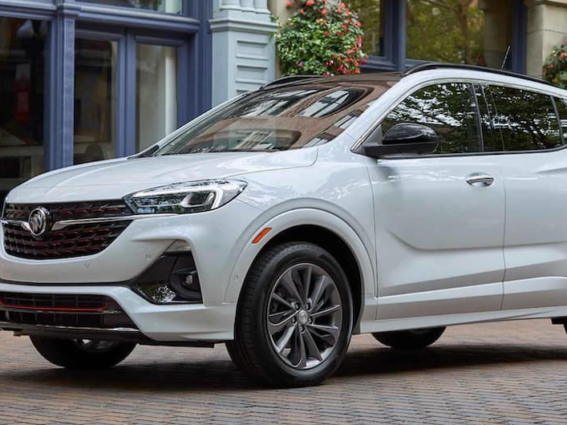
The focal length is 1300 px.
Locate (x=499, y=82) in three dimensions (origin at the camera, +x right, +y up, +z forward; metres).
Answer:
(1.39, 0.83, 8.35)

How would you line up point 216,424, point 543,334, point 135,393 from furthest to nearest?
point 543,334 → point 135,393 → point 216,424

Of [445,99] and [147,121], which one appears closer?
[445,99]

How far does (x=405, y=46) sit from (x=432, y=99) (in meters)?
11.2

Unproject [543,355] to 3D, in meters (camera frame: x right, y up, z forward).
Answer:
(1.80, -0.99, 8.97)

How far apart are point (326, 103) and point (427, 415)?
231cm

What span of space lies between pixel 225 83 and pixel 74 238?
397 inches

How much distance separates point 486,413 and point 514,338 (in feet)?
14.5

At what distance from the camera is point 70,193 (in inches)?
265

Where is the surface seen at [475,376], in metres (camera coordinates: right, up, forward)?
(1.12, -0.96, 7.62)

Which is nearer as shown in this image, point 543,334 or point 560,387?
point 560,387

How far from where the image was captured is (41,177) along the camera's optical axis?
24.0ft

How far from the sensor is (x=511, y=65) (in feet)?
67.6

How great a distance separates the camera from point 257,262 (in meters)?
6.68

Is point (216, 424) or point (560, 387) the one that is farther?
point (560, 387)

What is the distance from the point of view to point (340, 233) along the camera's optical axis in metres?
7.00

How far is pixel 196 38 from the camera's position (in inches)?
664

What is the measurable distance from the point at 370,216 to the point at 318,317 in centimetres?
65

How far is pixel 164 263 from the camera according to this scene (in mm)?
6454

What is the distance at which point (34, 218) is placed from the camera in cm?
681

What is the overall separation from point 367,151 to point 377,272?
675mm

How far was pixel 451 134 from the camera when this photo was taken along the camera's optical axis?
783 cm

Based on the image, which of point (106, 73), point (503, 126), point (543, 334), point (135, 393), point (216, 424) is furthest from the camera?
point (106, 73)
